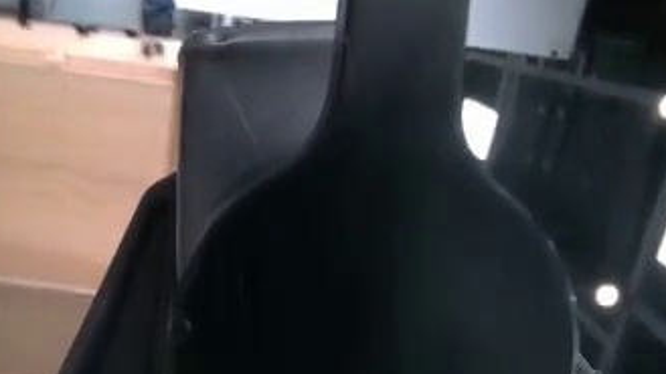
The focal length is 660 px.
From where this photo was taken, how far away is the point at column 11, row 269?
31.1 inches
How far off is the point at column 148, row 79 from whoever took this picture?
30.5 inches
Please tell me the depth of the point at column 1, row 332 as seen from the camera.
31.0 inches
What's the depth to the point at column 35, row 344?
31.3 inches
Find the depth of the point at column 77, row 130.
30.4 inches
